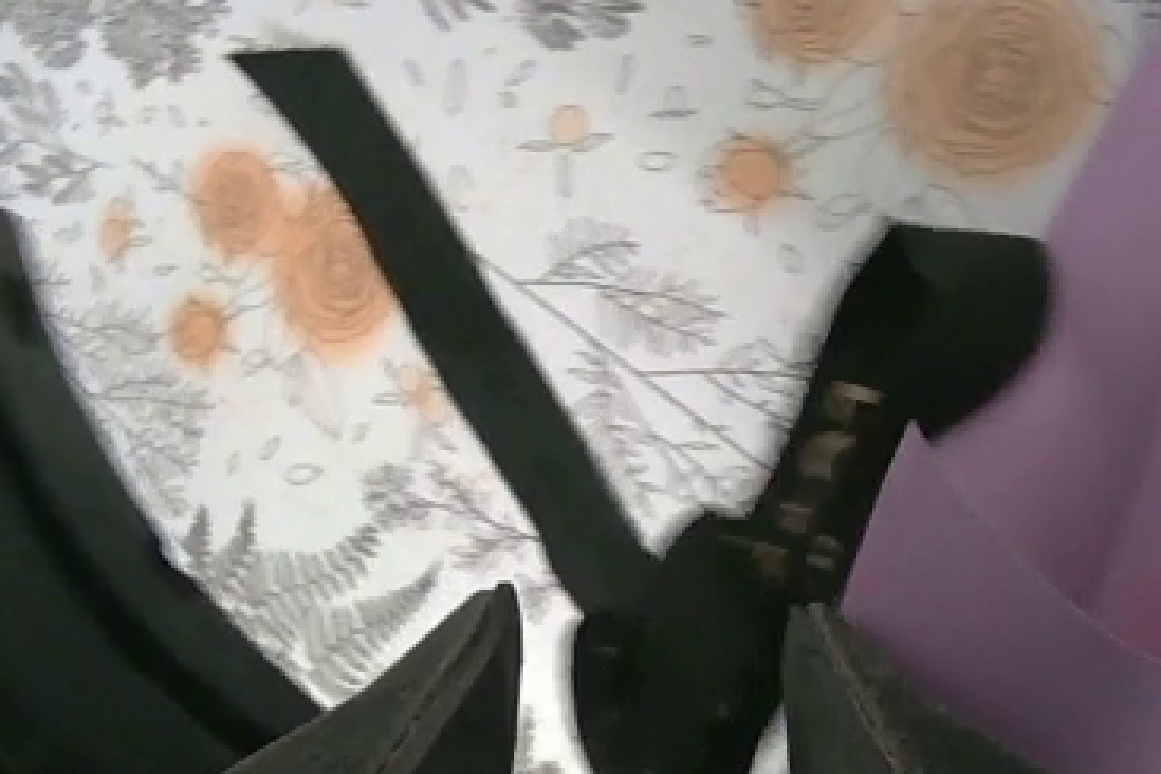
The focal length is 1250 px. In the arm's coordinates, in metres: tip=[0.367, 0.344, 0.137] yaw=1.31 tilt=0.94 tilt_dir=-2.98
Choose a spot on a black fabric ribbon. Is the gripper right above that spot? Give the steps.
Black fabric ribbon: pixel (664, 772)
Going straight down, the gripper lands at: (767, 590)
Offset right in the picture ≈ -0.014 m
Offset up in the picture ≈ -0.028 m
Picture right, in the arm's axes = (cos(yaw), sin(yaw)) = (cos(1.31), sin(1.31)) = (0.258, 0.966)
Picture up, in the arm's axes = (-sin(yaw), cos(yaw)) = (-0.966, 0.258)
Move = offset right × picture right + offset up × picture up = -0.014 × (0.258, 0.966) + (-0.028) × (-0.966, 0.258) = (0.023, -0.021) m
Goal = tip + move = (0.367, 0.344) + (0.023, -0.021) = (0.390, 0.323) m
Length of the move = √(0.023² + (-0.021)²) = 0.031 m
Lined up (within 0.02 m)? 0.031 ≥ 0.02, so no
